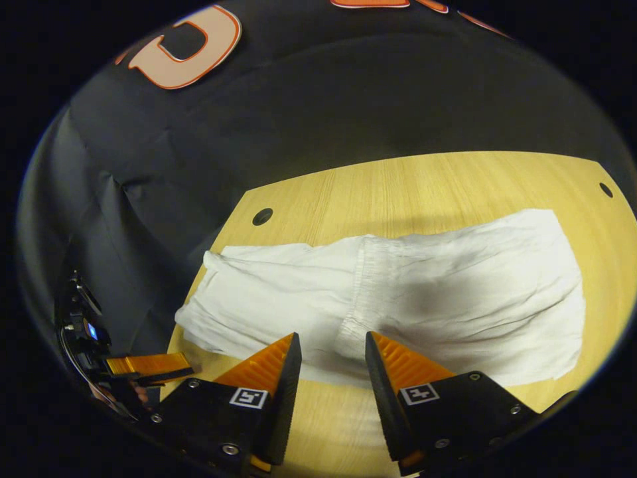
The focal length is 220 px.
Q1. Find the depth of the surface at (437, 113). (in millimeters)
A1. 275 mm

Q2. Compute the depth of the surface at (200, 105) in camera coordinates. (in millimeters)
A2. 286 mm

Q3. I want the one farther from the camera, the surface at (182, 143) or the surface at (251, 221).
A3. The surface at (251, 221)

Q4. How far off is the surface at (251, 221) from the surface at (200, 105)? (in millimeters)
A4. 328 mm

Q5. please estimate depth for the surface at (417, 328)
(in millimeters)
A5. 184 mm

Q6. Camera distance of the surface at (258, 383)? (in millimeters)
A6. 74 mm

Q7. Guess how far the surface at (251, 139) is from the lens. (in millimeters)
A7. 377 mm

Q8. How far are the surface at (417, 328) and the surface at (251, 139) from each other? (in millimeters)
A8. 456 mm

